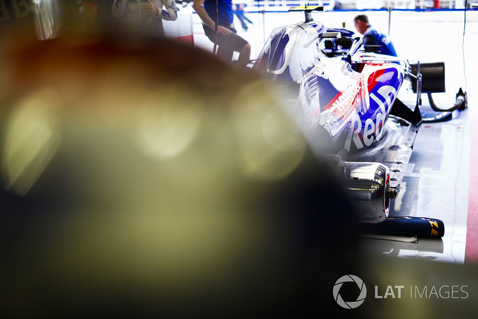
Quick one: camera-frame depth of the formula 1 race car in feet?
15.6 ft.
